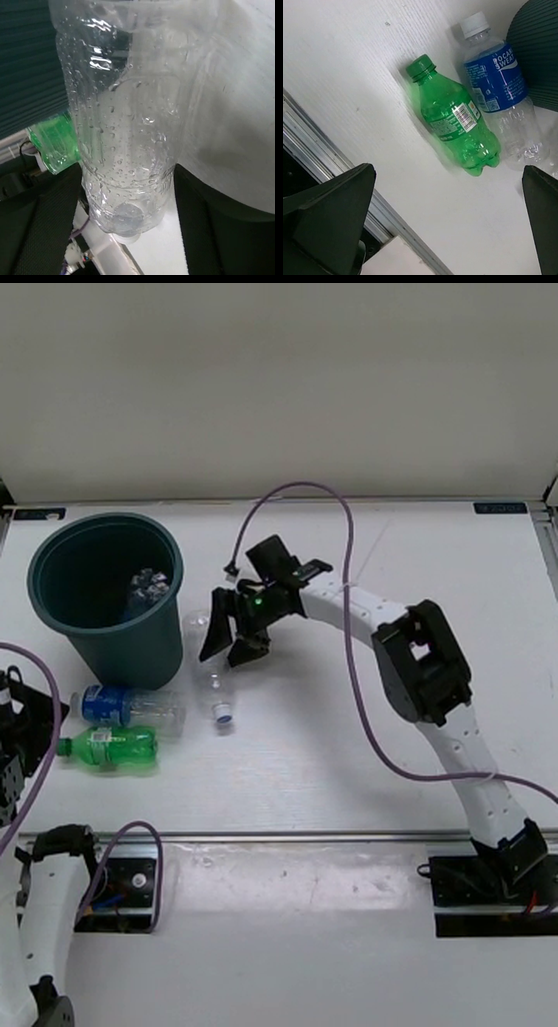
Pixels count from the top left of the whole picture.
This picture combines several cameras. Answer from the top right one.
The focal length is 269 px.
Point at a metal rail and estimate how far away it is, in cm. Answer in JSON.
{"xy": [325, 172], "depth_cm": 31.5}
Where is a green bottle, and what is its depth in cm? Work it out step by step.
Location: (451, 120)
Endpoints: (416, 59), (484, 166)
Size in the image = √((484 - 416)² + (166 - 59)²) = 127 px
Physical size ≈ 15.2 cm
Depth = focal length × physical size / size in the image = 269 × 15.2 / 127 = 32.2 cm
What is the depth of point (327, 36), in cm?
28.6
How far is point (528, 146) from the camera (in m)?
0.36
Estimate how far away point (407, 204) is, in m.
0.36
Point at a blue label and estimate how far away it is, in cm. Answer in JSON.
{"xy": [499, 94], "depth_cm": 32.0}
